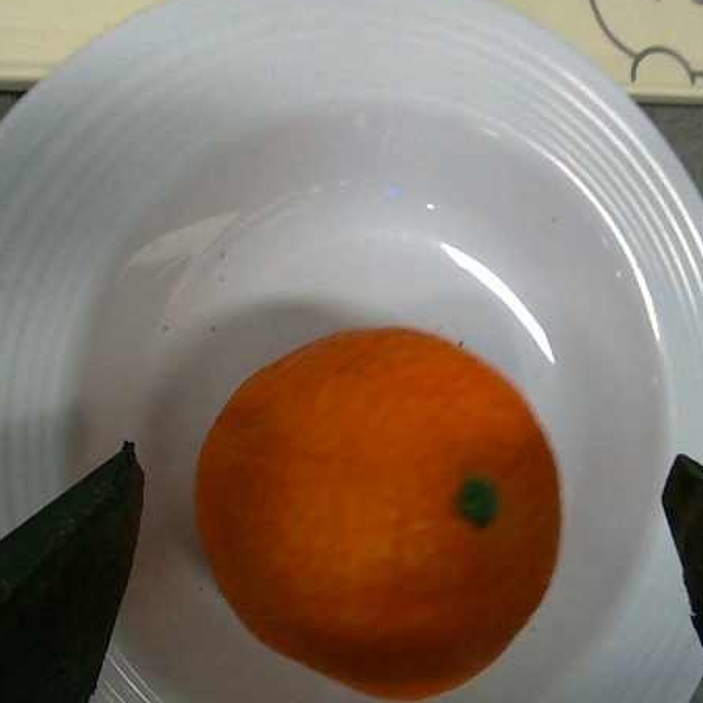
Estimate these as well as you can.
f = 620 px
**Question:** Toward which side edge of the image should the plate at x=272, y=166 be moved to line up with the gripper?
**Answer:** right

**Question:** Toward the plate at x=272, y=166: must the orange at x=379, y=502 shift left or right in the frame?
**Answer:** left

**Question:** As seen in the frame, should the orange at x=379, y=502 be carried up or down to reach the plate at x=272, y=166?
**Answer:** up

